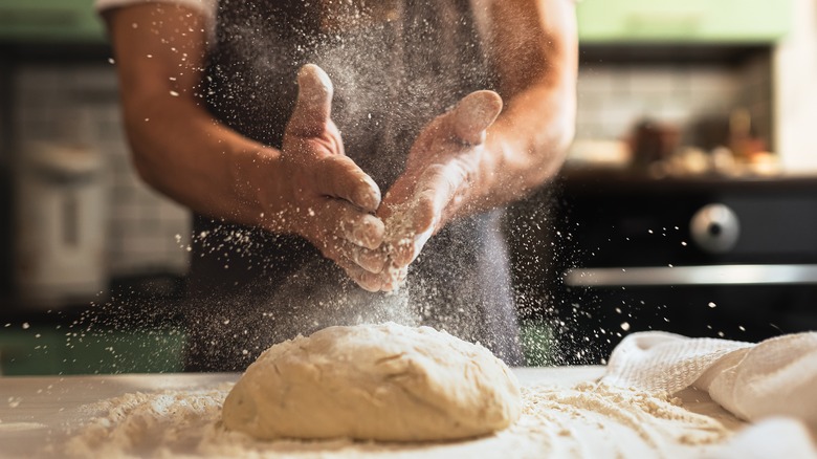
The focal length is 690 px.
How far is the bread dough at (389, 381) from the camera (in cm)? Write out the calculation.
Opposite edges: (225, 398), (521, 396)
Physical span ≈ 30.0 cm
Apparent span = √((521 - 225)² + (398 - 396)²) = 296 px
Depth = focal length · physical span / apparent span = 690 · 30.0 / 296 = 69.9 cm
